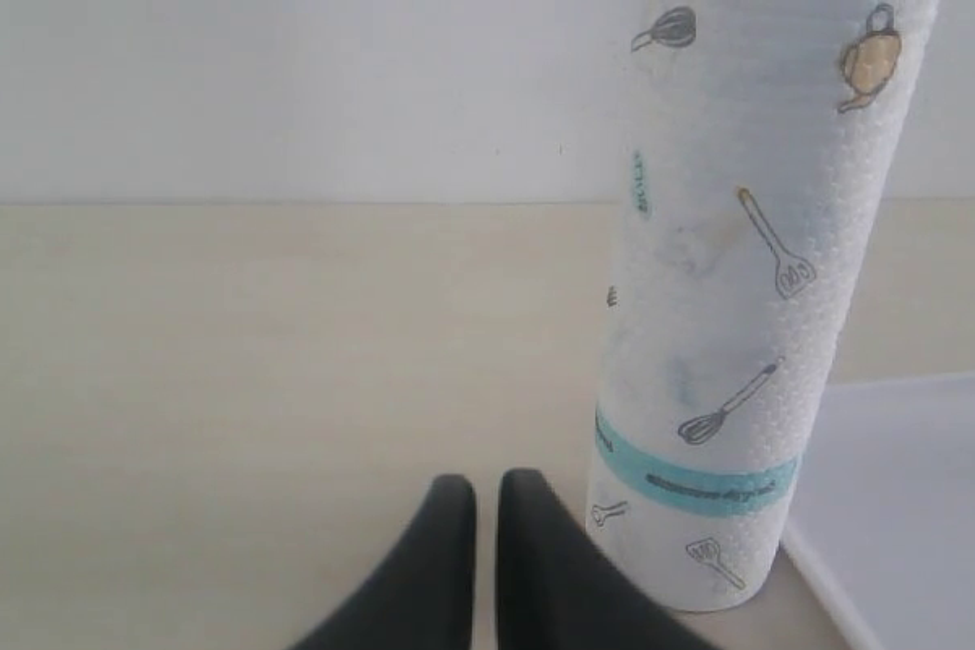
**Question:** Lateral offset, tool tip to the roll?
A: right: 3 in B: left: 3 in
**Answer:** A

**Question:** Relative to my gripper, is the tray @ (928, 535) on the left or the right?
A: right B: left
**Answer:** A

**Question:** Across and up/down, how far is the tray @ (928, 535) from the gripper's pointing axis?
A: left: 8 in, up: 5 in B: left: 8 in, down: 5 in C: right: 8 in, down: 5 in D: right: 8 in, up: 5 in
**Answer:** C

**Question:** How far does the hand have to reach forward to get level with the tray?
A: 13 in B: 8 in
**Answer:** B

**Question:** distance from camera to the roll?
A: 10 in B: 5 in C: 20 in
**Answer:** A

